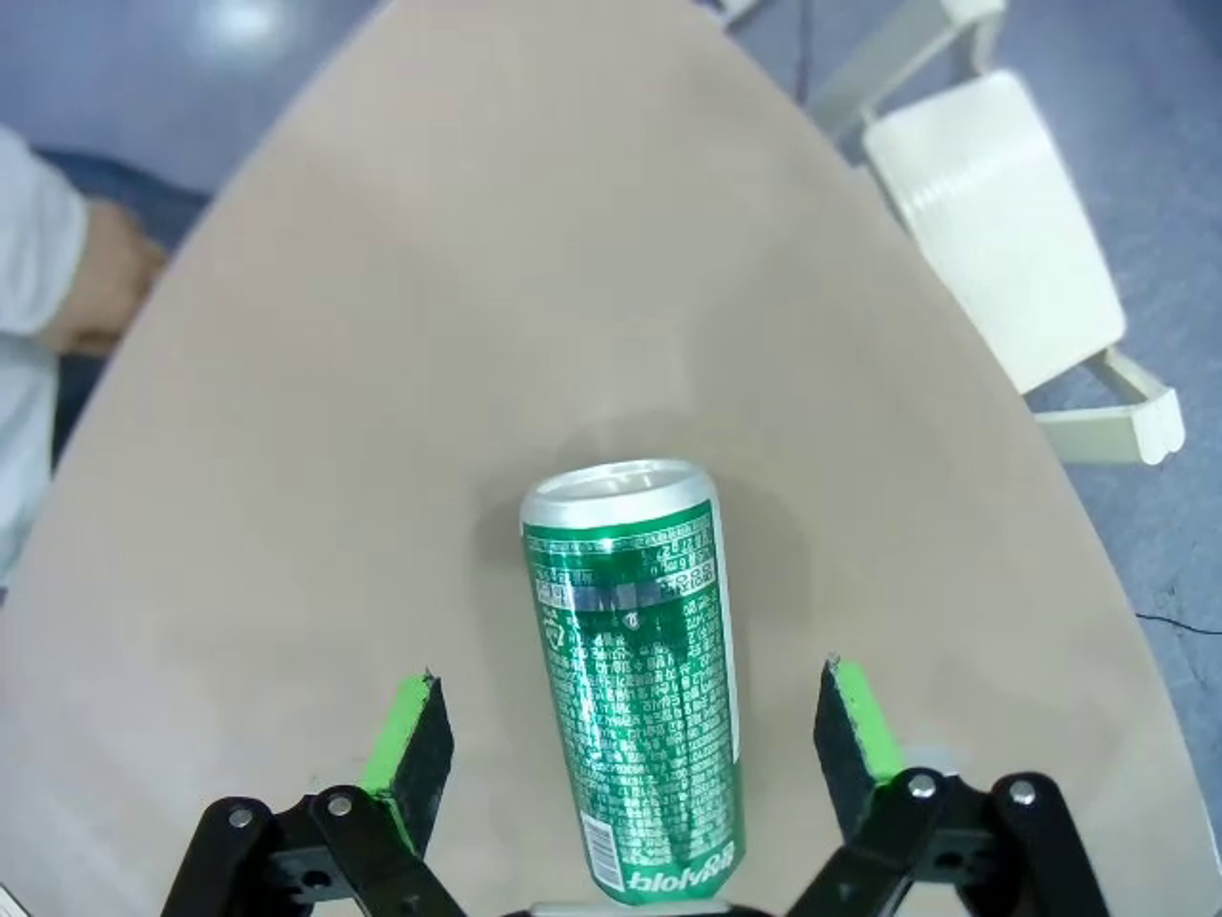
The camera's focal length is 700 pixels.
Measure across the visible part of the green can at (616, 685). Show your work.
True span ≈ 5.2 cm
Endpoints: (551, 692), (734, 673)
Span in the image = √((734 − 551)² + (692 − 673)²) = 184 px
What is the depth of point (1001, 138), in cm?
54.8
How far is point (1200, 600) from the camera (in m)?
0.99
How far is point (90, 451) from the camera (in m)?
0.24
